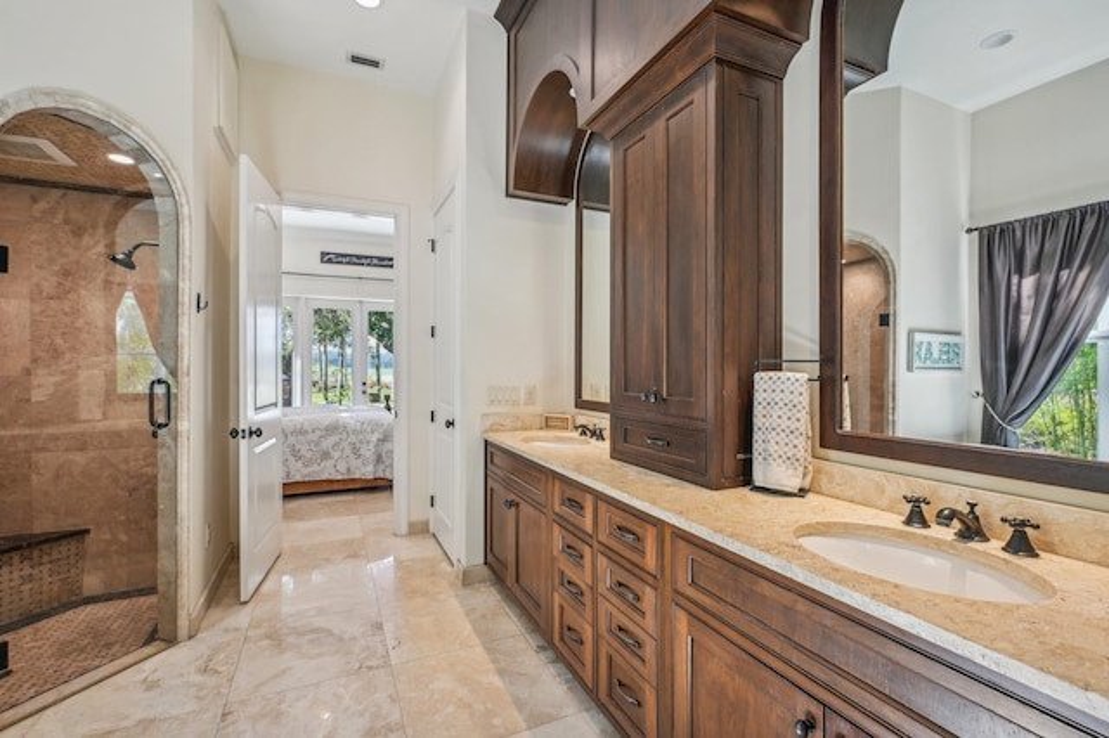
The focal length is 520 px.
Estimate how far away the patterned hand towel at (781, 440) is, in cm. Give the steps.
Edge pixels: (782, 371), (781, 493)
Physical span ≈ 35.9 cm
Apparent span = √((782 - 781)² + (493 - 371)²) = 122 px
Distance = focal length · physical span / apparent span = 520 · 35.9 / 122 = 153.0 cm
